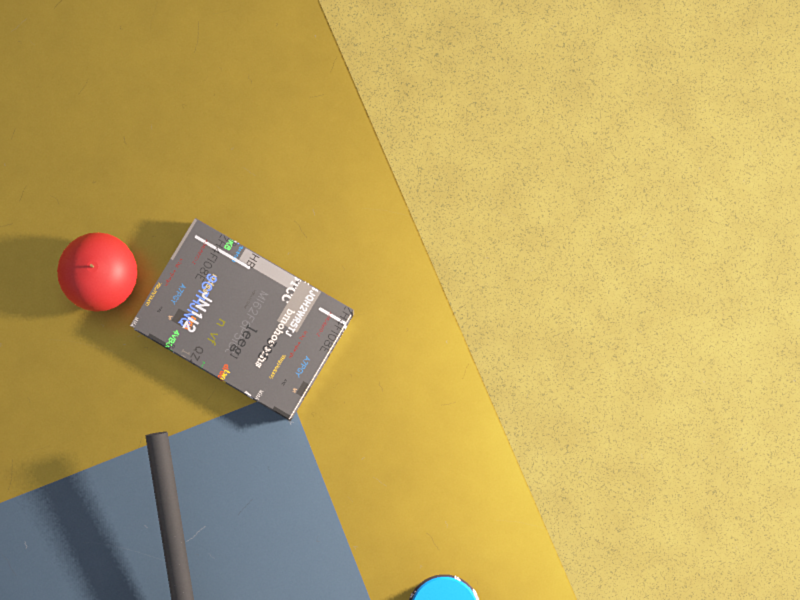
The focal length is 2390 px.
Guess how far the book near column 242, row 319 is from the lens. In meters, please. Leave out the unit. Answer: 2.37
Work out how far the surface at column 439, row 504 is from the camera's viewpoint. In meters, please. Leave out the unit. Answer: 2.38
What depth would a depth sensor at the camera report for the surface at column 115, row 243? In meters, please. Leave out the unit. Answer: 2.35
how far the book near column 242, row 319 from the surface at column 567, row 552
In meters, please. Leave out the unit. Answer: 0.95
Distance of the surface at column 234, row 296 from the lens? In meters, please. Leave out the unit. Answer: 2.37
